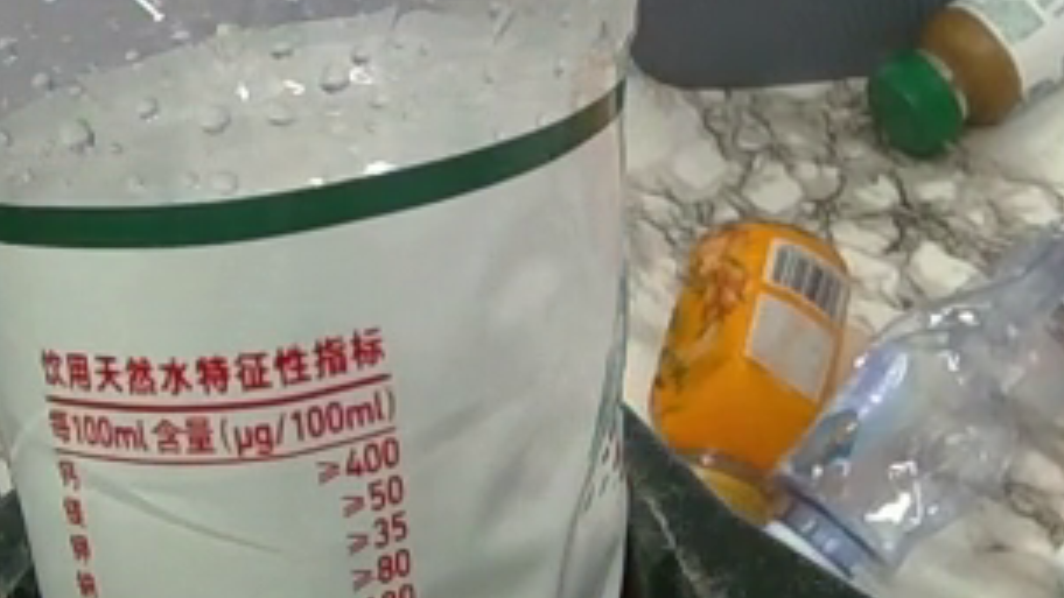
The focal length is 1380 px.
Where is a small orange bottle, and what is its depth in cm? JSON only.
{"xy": [754, 347], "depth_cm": 47.9}
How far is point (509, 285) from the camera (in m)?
0.08
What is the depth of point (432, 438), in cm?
8.1
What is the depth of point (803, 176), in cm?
60.9
